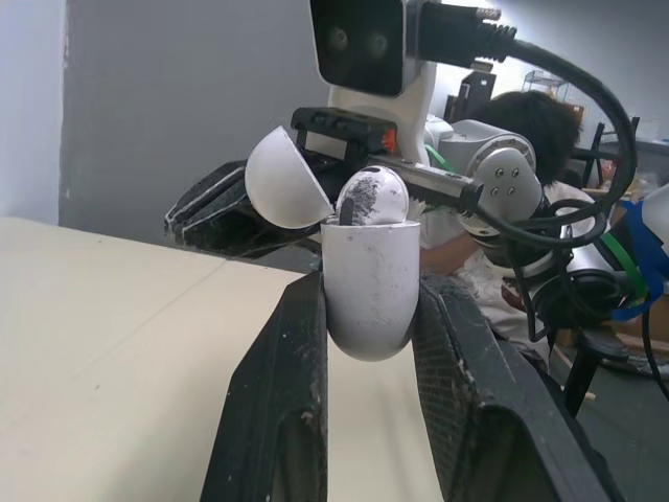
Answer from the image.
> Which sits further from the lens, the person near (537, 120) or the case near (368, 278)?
The person.
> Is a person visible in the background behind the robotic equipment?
Yes, a person is visible in the background.
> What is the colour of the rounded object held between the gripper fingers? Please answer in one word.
White
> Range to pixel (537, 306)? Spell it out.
Thirty-one centimetres.
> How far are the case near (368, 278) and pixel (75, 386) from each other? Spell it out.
Thirty-two centimetres.
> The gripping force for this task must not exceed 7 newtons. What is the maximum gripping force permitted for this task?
7 newtons
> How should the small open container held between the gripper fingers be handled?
Gently, and kept upright
